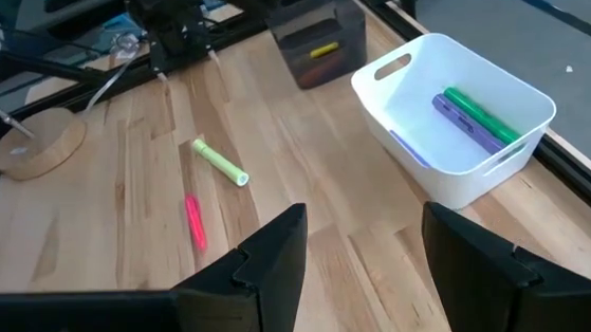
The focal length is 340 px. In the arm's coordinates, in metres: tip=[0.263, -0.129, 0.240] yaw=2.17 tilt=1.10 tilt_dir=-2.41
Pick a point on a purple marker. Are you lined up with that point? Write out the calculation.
Purple marker: at (464, 126)
Where the gripper would land if lowered vertically: below the picture
Offset right in the picture ≈ 0.096 m
Offset up in the picture ≈ 0.248 m
Picture right, in the arm's axes = (cos(yaw), sin(yaw)) = (cos(2.17), sin(2.17)) = (-0.564, 0.826)
Picture up, in the arm's axes = (-sin(yaw), cos(yaw)) = (-0.826, -0.564)
Move = offset right × picture right + offset up × picture up = 0.096 × (-0.564, 0.826) + 0.248 × (-0.826, -0.564) = (-0.259, -0.061) m
Goal = tip + move = (0.263, -0.129) + (-0.259, -0.061) = (0.004, -0.190) m
Length of the move = √((-0.259)² + (-0.061)²) = 0.266 m
Lined up (within 0.02 m)? 0.266 ≥ 0.02, so no
